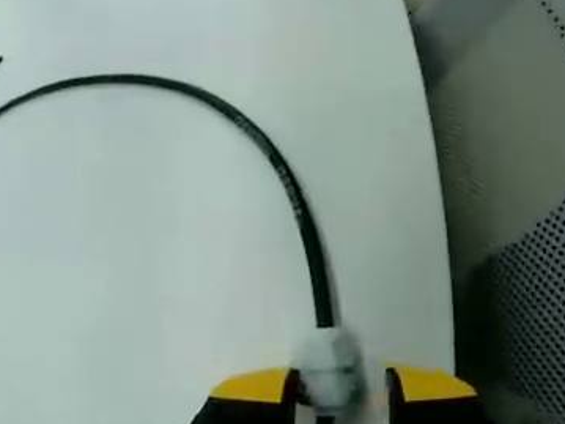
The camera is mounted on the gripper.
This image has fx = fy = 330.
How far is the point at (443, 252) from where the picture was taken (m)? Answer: ~0.130 metres
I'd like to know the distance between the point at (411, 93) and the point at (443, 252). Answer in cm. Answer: ~8.6 centimetres
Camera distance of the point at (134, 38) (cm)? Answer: ~20.6 centimetres
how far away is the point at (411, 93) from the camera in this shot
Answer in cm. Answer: ~15.9 centimetres
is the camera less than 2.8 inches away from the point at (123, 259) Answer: nope
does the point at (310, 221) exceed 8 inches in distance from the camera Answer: nope
